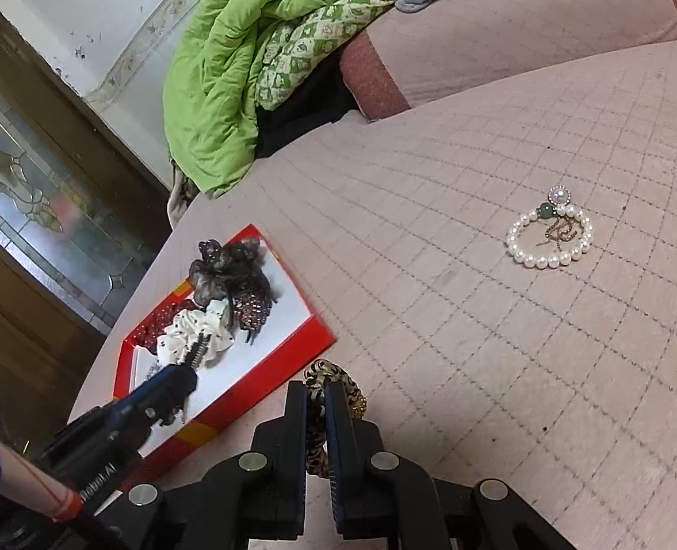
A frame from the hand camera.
Of the surface at (247, 496) and the surface at (239, 193), the one in front from the camera's view is the surface at (247, 496).
Weighing the surface at (569, 183) against the surface at (213, 322) for camera distance, the nearer is the surface at (569, 183).
The surface at (493, 117) appears at a camera distance of 38.6 centimetres.
As far as I can tell, the surface at (528, 127) is 33.2 centimetres from the camera.
From the viewpoint of this photo, the surface at (407, 346) is 23.2 centimetres away.
